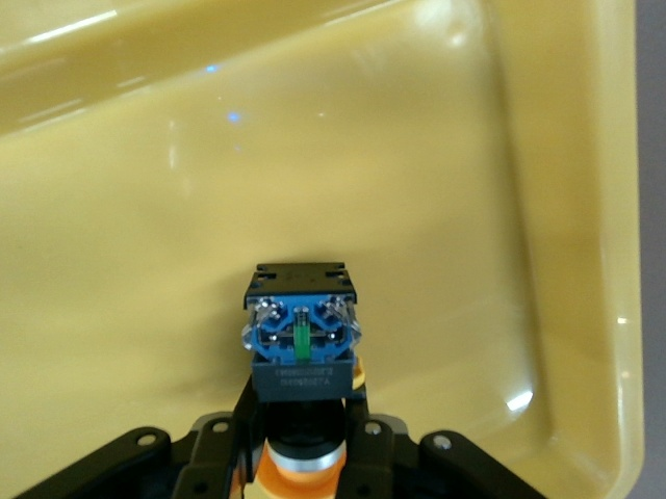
**How far does the camera sit from the point at (229,463)?**
Roughly 0.100 metres from the viewpoint.

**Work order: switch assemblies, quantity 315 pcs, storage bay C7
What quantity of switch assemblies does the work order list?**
315 pcs

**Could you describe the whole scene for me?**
A glossy yellow tray with raised sides fills most of the view, with a strip of grey surface visible at the right. At the bottom, black gripper fingers hold a blue and black component with a green piece in its middle, and an orange part with a silvery ring sits below it. The rest of the visible tray looks empty apart from light reflections.

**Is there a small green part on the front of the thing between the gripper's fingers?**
Yes, there is.

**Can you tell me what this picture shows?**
A black gripper holds a small blue and black component with an orange part below it, over a yellow tray.

**Order the tray near (562,259) and the point near (301,347) by distance to the camera: which is closest?**
It looks like the point near (301,347) is nearer.

